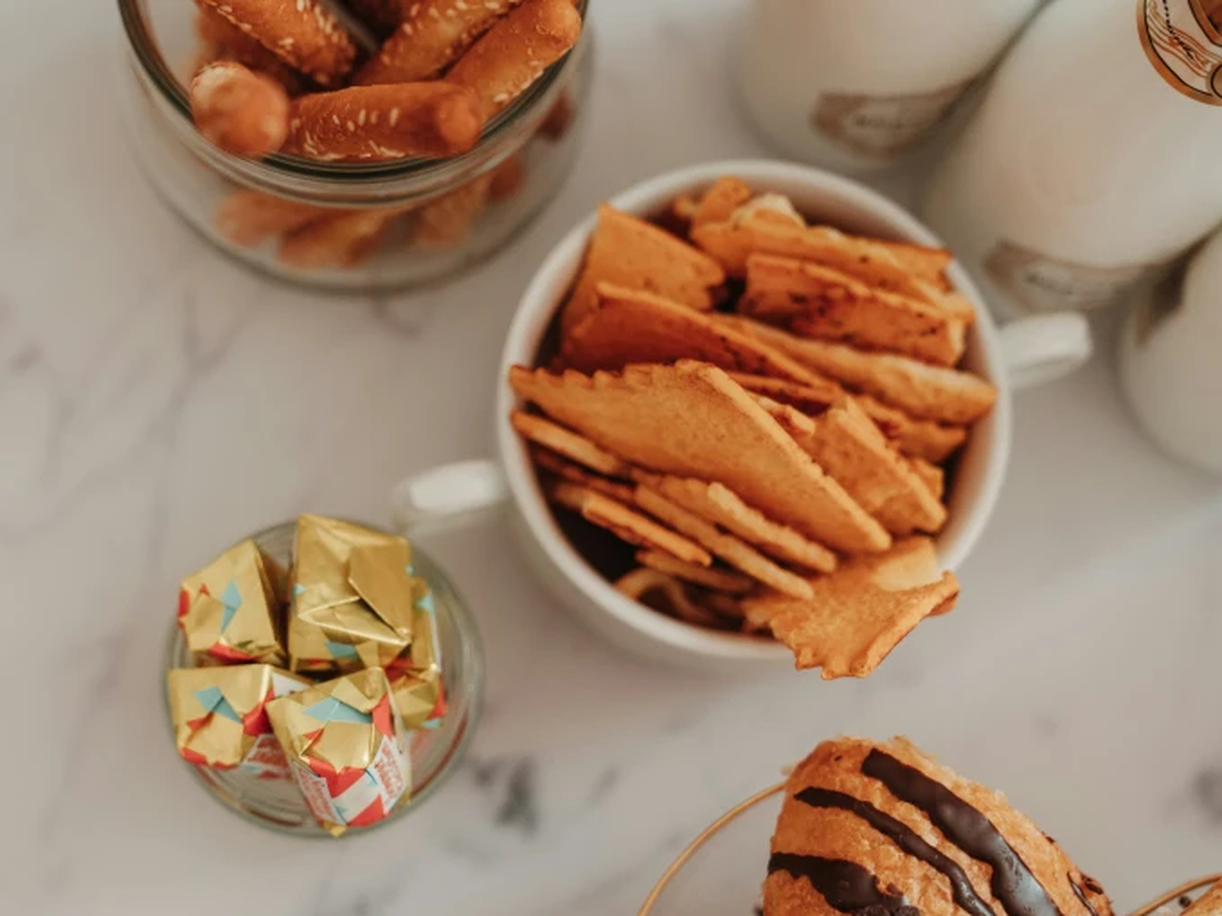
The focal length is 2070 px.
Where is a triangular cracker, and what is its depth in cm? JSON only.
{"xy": [706, 443], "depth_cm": 44.2}
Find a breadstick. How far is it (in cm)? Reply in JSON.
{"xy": [386, 123], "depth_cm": 40.7}
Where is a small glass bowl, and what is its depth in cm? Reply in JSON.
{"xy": [425, 745], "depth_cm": 47.8}
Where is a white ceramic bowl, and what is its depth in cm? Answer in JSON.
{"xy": [533, 323], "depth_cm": 47.6}
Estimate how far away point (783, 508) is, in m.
0.454
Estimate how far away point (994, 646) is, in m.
0.520
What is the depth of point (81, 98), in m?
0.528
